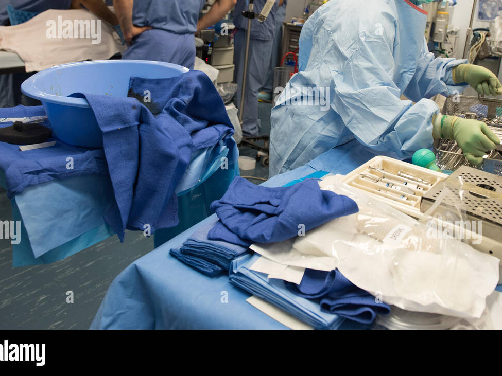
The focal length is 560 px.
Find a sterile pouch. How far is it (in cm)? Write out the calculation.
Pixel: (403, 256)
Opposite edges: (257, 250), (496, 284)
Apparent size = √((496 − 257)² + (284 − 250)²) = 241 px
True size ≈ 45.4 cm
Distance from the camera = focal length × true size / apparent size = 560 × 45.4 / 241 = 105.5 cm
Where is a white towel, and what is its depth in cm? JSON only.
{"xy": [56, 39], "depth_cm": 288.9}
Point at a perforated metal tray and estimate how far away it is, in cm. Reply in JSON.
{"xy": [485, 200], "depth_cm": 120.0}
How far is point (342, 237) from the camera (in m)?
1.111
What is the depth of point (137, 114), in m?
1.313
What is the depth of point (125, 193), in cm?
130.0
